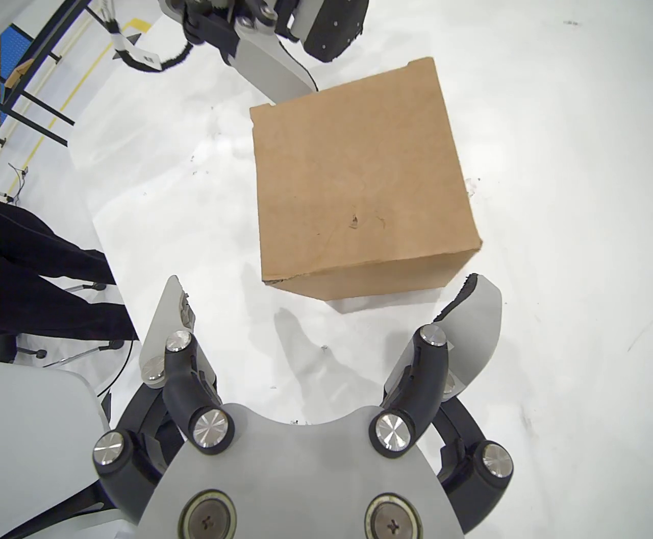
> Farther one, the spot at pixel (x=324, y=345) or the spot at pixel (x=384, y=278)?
The spot at pixel (x=324, y=345)
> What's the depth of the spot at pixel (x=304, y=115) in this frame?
About 10.4 centimetres
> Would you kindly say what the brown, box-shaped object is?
It is a cardboard box.
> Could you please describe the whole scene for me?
A robot gripper with open fingers is in the foreground, facing a brown object on a white surface. Part of another piece of robotic equipment is visible at the top. On the left, there are a person's dark-clothed legs and a floor with yellow lines.
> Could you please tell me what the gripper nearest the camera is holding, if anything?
Nothing; it's empty.
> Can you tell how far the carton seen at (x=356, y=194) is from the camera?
About 9.1 centimetres
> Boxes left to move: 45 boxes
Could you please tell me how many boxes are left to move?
There are 45 boxes left to move.
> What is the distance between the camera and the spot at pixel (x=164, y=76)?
About 34.6 centimetres
